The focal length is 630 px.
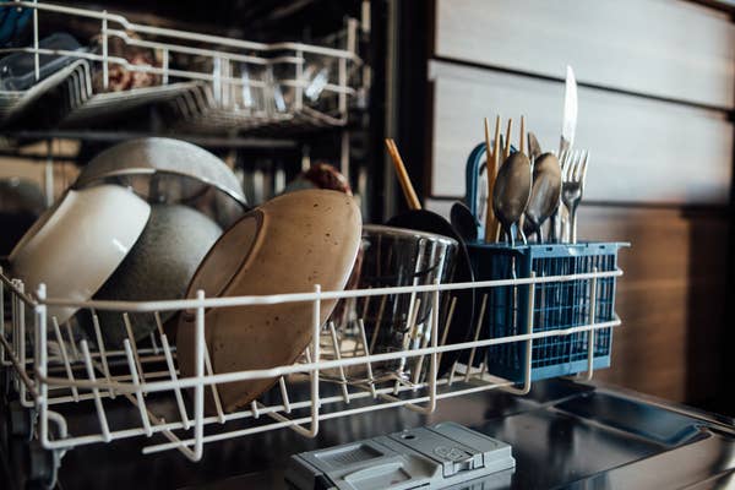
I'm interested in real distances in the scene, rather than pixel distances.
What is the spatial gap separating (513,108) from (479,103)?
72mm

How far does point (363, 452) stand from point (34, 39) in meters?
0.52

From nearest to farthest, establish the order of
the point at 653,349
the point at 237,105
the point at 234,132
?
the point at 237,105
the point at 234,132
the point at 653,349

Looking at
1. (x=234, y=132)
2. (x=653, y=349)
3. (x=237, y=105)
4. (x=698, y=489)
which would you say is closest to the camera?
(x=698, y=489)

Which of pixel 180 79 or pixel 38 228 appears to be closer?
pixel 38 228

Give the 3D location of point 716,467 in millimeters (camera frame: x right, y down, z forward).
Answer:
(295, 188, 532)

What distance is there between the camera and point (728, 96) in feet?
4.50

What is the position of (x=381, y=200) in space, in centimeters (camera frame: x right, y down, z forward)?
(2, -6, 90)

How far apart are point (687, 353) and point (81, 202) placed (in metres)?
1.25

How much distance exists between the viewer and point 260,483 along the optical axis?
0.51m

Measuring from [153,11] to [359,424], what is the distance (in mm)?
795

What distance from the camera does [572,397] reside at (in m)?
0.73

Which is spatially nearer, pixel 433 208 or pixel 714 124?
pixel 433 208

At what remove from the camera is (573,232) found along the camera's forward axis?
624 mm

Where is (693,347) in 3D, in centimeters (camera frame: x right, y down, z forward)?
(71, 22, 136)

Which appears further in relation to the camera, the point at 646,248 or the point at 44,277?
the point at 646,248

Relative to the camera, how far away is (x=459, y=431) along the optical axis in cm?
55

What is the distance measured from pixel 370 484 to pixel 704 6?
1.27m

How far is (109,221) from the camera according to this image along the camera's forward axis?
57 centimetres

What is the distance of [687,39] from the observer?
4.11 feet

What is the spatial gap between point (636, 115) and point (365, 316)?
83cm

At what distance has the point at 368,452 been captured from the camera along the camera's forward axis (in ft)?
1.65

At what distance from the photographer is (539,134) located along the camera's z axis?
101 centimetres
